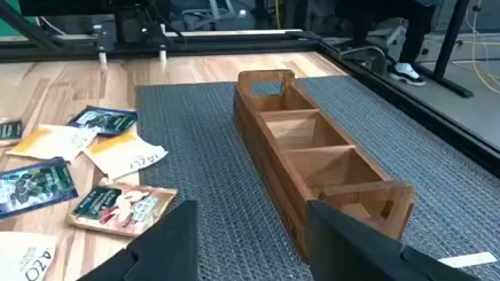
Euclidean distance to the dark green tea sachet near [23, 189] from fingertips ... 30.1 centimeters.
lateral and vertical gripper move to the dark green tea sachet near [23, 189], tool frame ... 19.3 centimeters left, 9.7 centimeters down.
